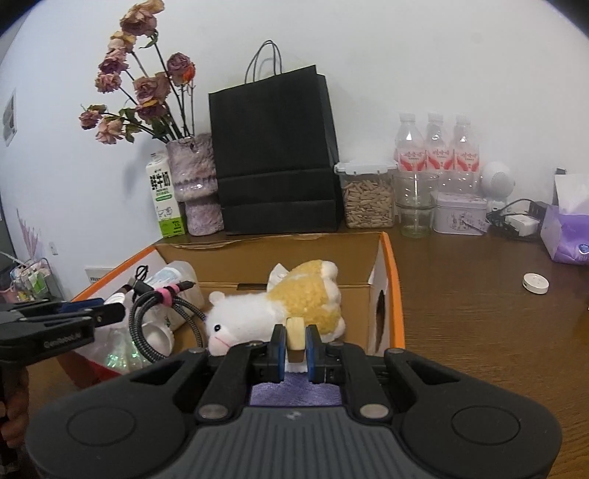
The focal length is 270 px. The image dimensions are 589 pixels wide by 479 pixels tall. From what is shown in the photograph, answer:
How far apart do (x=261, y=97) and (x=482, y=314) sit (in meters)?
0.517

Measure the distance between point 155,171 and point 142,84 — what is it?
0.845 ft

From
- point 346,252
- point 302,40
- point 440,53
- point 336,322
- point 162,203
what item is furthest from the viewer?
point 162,203

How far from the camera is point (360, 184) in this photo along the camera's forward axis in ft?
1.595

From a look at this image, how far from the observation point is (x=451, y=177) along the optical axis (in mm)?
467

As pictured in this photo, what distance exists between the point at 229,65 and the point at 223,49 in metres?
0.055

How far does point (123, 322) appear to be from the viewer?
0.726ft

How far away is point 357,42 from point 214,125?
1.212ft

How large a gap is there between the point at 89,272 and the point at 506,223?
1.598 meters

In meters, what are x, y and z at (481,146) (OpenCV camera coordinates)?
(0.410, -0.262, 0.459)

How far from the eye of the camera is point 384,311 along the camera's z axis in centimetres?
19.8

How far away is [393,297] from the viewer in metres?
0.178

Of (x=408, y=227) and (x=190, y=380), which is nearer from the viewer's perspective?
(x=190, y=380)

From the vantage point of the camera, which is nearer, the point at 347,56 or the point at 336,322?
the point at 336,322

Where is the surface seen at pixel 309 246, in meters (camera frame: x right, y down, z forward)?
(0.016, -0.023, 0.320)

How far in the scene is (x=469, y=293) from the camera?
0.279m

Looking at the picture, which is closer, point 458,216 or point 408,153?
point 458,216

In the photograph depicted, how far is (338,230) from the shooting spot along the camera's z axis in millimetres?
533

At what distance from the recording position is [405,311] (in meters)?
0.276

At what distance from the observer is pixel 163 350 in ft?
0.775

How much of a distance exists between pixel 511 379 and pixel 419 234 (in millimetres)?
329

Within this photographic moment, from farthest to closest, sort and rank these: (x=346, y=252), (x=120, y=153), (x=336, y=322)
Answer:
1. (x=120, y=153)
2. (x=346, y=252)
3. (x=336, y=322)

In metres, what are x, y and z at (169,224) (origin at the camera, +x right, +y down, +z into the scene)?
(-0.337, -0.111, 0.672)
